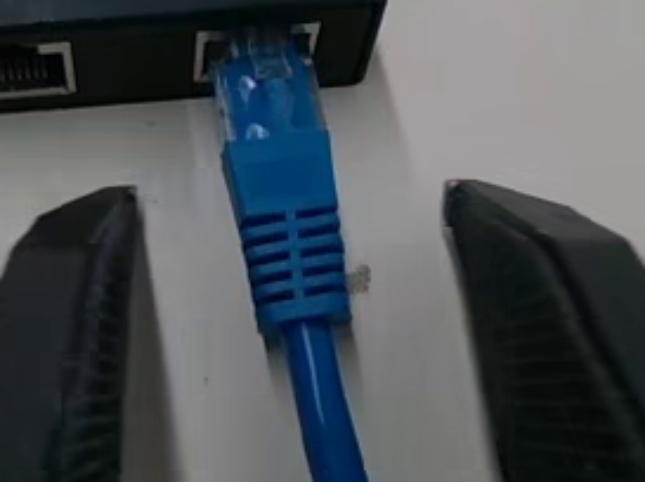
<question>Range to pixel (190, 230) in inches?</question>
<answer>4.4 inches.</answer>
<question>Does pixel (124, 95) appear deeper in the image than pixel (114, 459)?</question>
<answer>Yep.</answer>
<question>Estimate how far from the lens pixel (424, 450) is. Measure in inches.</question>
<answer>4.1 inches.</answer>
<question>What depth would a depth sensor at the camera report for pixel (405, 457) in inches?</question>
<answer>4.1 inches.</answer>
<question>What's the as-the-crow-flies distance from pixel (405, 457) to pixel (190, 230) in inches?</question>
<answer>1.4 inches.</answer>
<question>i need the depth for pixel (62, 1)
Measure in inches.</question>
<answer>3.8 inches.</answer>
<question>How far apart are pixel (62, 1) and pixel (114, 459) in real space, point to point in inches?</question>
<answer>1.9 inches.</answer>
